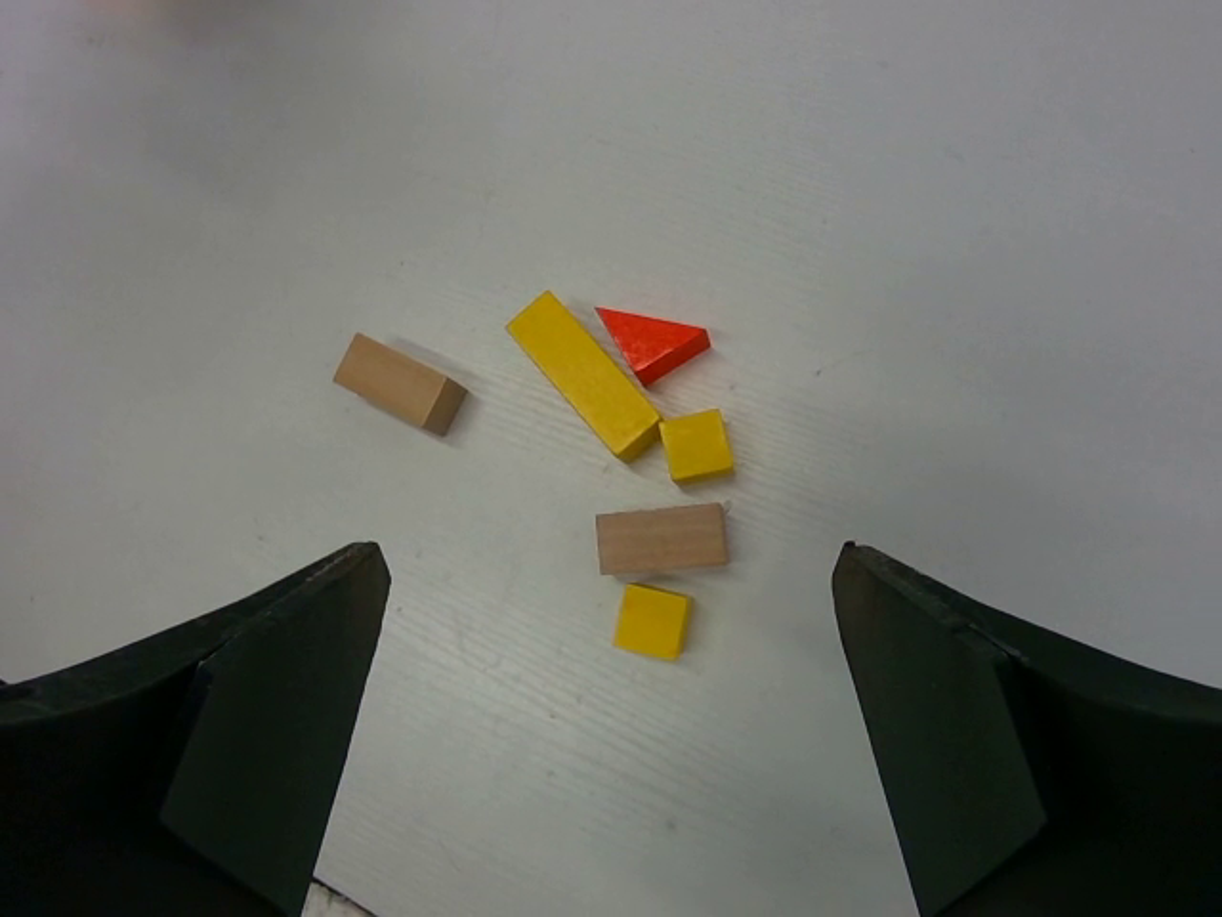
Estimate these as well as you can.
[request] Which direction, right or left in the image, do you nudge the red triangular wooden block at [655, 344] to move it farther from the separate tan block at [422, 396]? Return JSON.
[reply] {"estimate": "right"}
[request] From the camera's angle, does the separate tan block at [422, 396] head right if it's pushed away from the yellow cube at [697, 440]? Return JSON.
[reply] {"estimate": "no"}
